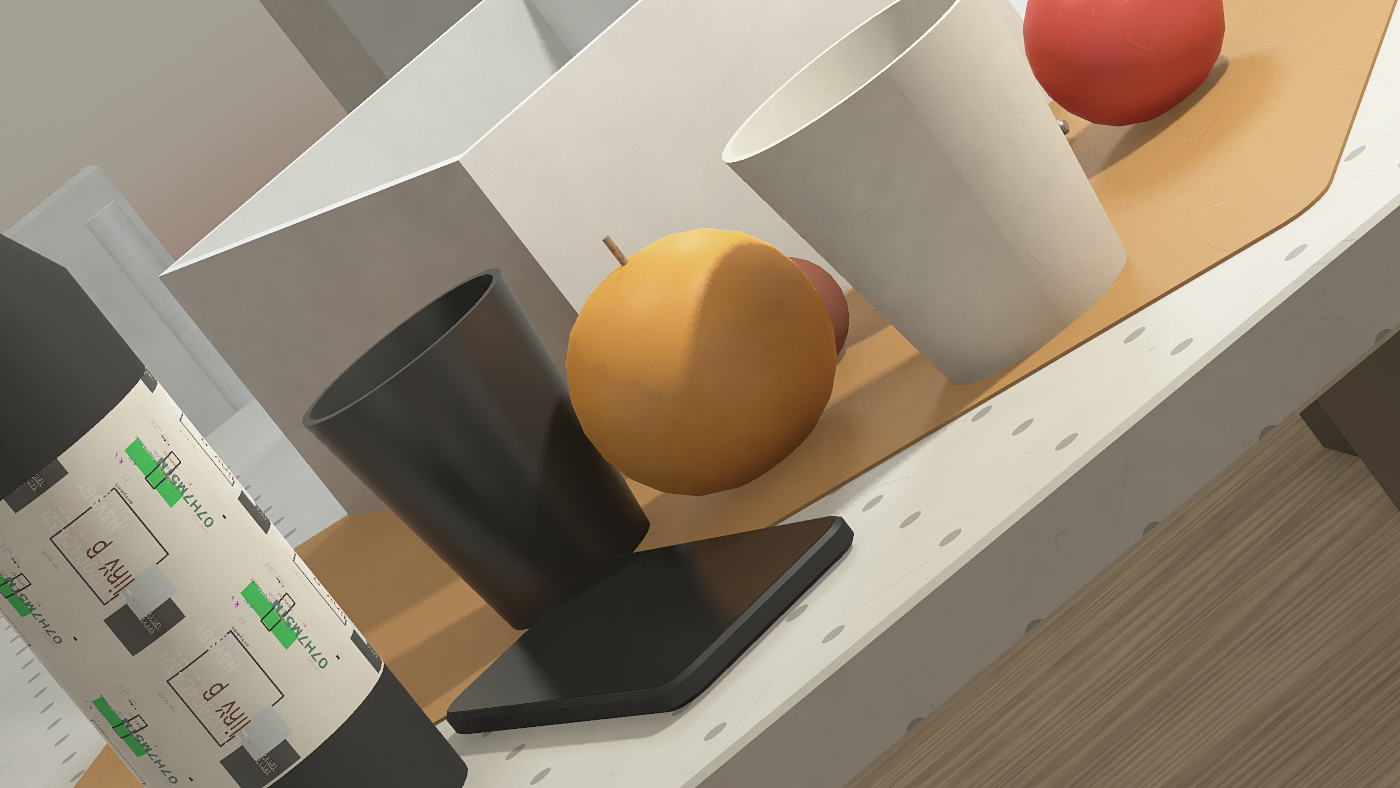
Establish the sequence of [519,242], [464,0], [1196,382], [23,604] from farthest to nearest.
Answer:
[464,0]
[519,242]
[23,604]
[1196,382]

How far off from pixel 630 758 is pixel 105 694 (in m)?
0.160

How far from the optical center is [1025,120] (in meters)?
1.236

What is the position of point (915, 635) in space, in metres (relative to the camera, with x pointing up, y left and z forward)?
(-0.062, -0.056, 1.124)

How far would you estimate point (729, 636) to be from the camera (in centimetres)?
117.5

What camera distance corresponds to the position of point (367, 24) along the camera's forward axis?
4302 millimetres

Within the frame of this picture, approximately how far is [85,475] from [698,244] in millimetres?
209

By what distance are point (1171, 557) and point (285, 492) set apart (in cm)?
191.9

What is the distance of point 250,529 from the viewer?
123.4cm

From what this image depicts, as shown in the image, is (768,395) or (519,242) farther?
(519,242)

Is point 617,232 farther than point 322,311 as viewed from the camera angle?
No

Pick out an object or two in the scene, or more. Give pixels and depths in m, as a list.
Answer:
- phone (650, 628): 1.228 m

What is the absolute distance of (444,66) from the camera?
68.16 inches

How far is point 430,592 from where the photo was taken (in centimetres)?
149.3

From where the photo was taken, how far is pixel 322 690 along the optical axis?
123.0 centimetres

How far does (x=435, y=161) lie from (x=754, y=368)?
18.14 inches

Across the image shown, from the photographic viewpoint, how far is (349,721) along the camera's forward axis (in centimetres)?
123.3

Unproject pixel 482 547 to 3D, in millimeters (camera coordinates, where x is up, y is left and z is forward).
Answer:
(-47, 67, 1342)
